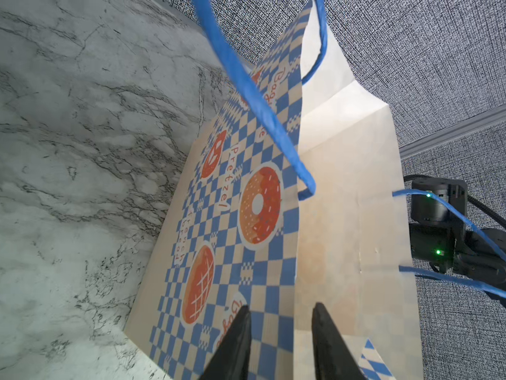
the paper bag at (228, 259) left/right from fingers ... 32 millimeters to the left
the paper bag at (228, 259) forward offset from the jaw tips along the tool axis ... 42 millimeters
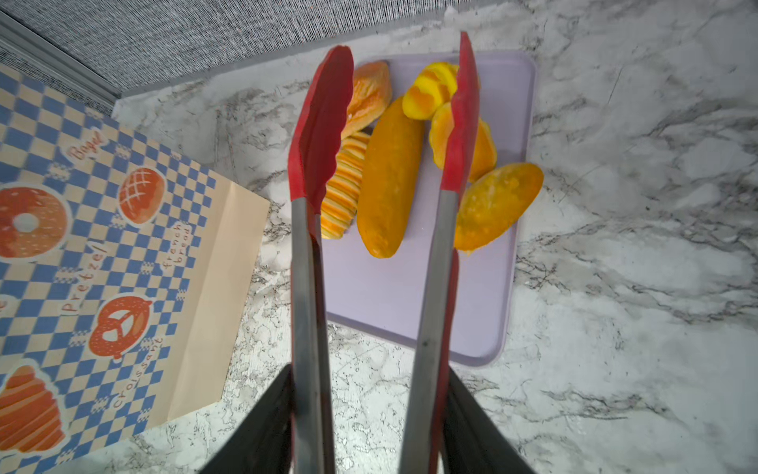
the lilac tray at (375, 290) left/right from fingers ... 5 millimeters to the right
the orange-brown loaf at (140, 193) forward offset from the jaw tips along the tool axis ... 177 millimeters
